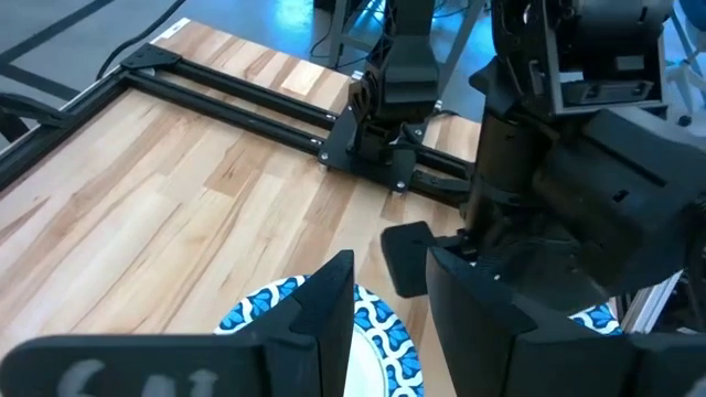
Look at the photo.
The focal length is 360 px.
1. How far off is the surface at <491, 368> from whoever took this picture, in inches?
2.6 inches
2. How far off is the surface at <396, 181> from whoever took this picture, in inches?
18.4 inches
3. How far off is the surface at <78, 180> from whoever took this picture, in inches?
16.4 inches
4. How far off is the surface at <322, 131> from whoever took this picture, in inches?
20.5 inches
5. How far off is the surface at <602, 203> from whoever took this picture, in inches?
6.1 inches
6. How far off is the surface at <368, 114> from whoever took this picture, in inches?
16.1 inches
